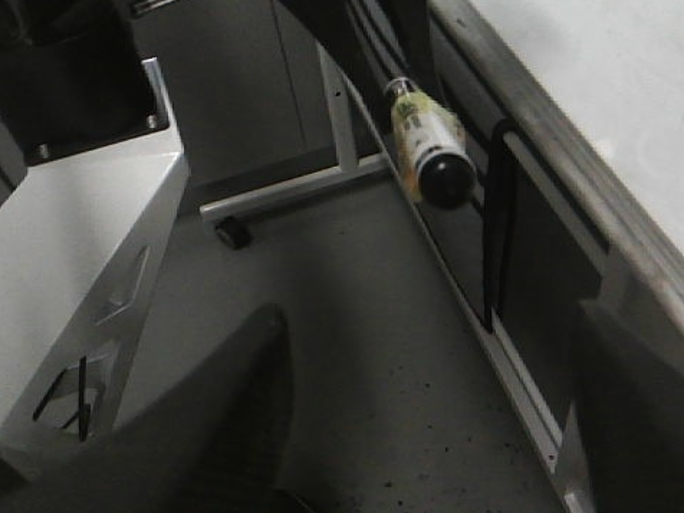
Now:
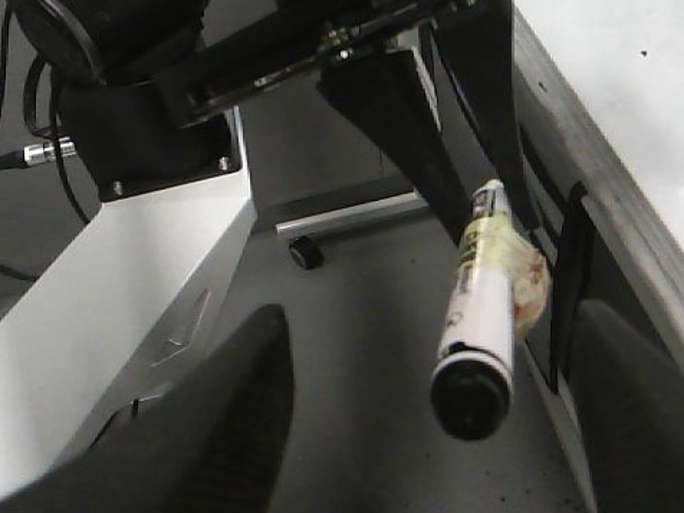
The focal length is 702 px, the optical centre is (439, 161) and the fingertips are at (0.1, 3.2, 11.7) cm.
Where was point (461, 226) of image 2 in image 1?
[389, 107]
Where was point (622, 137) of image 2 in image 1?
[537, 60]
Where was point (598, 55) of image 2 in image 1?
out of view
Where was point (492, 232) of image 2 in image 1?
[419, 100]
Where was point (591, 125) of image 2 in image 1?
[508, 53]
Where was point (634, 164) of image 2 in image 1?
[549, 83]
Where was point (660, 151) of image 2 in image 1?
[571, 69]
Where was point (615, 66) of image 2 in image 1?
out of view
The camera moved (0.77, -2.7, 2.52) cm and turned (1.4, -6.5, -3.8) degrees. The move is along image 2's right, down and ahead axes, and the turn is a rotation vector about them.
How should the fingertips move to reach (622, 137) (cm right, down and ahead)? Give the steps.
Match in image 1: (537, 60)
Lens distortion: small
With the camera's turn undone = (537, 60) rotated by (-1.4, 6.5, 3.8) degrees = (625, 85)
Parallax in y = 85 - 137 = -52 px
Pixels from centre = 85 - 161 = -76 px
Depth = (focal length · move down - pixels from centre · move ahead) / parallax = (702 · (-2.7) - (-76) · 2.52) / (-52) = (-1895.4 - (-191.52)) / (-52) = -1703.88 / (-52) = 32.8 cm
Right of the camera = (x - centre x) · depth / focal length = (622 - 439) · 32.8 / 702 = 8.6 cm
Down from the camera = (y - centre y) · depth / focal length = (137 - 161) · 32.8 / 702 = -1.1 cm
Offset = (right, down, depth) - fingertips = (8.6, -1.1, 32.8) - (0.1, 3.2, 11.7) = (8.5, -4.3, 21.1) cm
Would the fingertips close on that exact spot? no
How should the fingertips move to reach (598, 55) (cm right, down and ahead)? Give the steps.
Match in image 1: out of view, so can't triangulate
Depth ≈ 35.2 cm
Right of the camera = (x - centre x) · depth / focal length = (598 - 439) · 35.2 / 702 = 8.0 cm
Down from the camera = (y - centre y) · depth / focal length = (55 - 161) · 35.2 / 702 = -5.3 cm
Offset = (right, down, depth) - fingertips = (8.0, -5.3, 35.2) - (0.1, 3.2, 11.7) = (7.9, -8.5, 23.5) cm
Would the fingertips close on that exact spot? no
